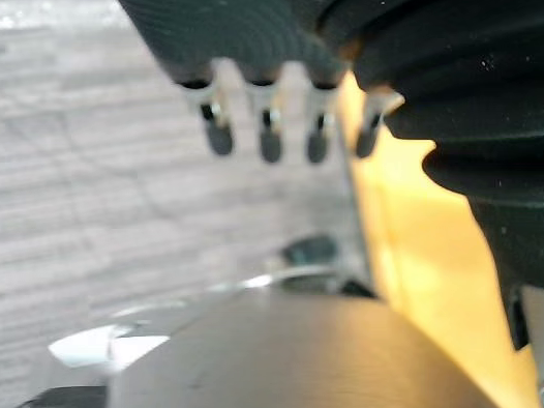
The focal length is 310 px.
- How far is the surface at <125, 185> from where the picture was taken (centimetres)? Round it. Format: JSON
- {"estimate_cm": 55}
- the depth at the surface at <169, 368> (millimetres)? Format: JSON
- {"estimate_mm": 60}
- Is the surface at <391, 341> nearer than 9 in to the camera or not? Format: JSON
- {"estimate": true}
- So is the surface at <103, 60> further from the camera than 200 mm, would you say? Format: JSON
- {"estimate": true}
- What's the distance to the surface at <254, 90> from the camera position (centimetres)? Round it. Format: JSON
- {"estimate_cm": 17}
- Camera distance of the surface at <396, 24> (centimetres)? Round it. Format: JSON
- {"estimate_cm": 6}
